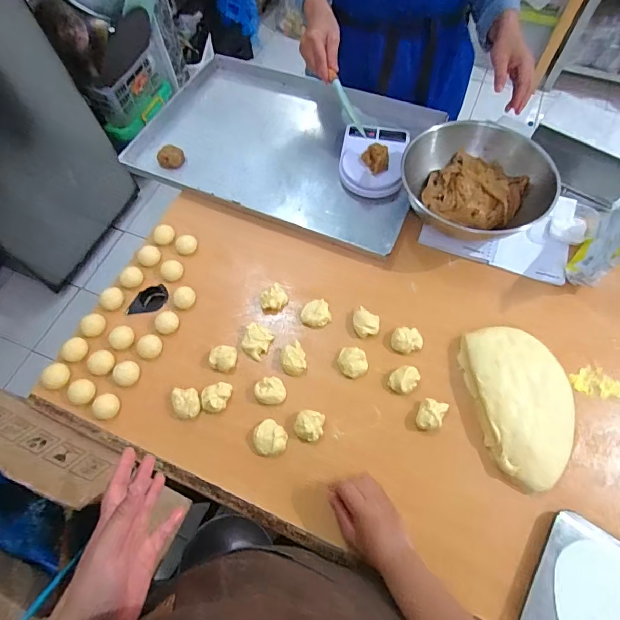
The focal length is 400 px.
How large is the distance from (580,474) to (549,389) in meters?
0.122

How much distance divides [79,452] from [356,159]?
2.271 feet

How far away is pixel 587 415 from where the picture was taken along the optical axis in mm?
594

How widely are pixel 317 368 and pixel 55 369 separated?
16.46 inches

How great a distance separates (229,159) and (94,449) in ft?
1.971

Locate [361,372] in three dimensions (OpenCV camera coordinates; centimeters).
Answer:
(8.1, 9.8, 63.2)

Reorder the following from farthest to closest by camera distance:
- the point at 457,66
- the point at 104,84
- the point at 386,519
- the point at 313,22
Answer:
the point at 104,84 → the point at 457,66 → the point at 313,22 → the point at 386,519

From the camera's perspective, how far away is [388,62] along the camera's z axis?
0.838m

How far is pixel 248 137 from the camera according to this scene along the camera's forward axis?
0.871 meters

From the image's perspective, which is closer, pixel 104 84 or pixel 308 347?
pixel 308 347

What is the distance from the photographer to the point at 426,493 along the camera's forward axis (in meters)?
0.565

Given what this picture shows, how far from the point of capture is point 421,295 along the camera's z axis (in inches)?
27.24

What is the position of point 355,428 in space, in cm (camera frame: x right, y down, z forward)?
(6.8, 17.8, 60.1)

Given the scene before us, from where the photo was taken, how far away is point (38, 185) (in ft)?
4.740

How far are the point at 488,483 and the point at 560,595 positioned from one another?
139 mm

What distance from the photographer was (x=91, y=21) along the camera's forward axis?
1.288 m

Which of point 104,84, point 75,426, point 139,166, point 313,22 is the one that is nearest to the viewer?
point 75,426

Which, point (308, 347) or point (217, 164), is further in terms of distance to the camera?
point (217, 164)

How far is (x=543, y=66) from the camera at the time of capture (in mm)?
1737

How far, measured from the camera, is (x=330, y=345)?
66.2 centimetres

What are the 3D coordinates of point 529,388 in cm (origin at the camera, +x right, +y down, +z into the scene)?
(31.9, 11.4, 58.1)

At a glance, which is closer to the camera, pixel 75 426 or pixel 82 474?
pixel 82 474

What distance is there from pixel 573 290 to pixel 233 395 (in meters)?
0.600
